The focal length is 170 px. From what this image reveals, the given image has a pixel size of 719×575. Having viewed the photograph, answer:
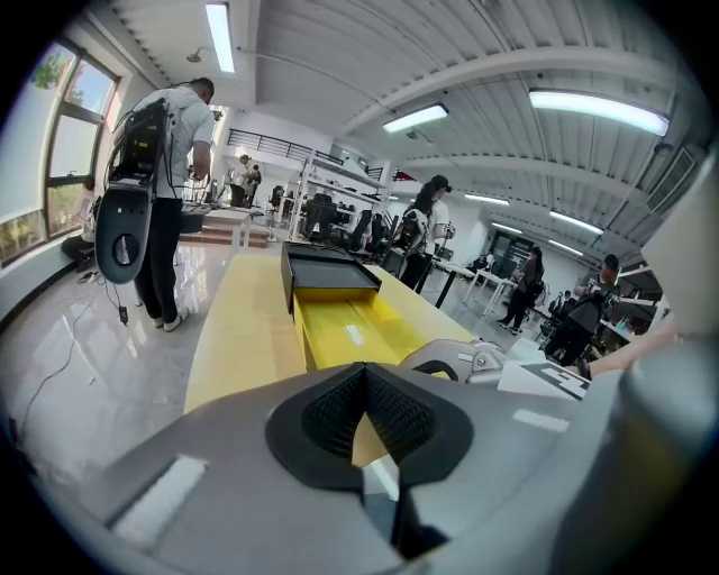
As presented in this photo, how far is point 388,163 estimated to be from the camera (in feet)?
61.959

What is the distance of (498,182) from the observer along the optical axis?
15.078m

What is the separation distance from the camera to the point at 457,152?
43.329 ft

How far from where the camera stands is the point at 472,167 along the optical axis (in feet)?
47.613

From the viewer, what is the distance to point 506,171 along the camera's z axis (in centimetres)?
1223.0

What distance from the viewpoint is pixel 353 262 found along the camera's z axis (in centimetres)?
300.5

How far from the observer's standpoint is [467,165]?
47.008 feet

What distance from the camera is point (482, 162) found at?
1247.7 centimetres
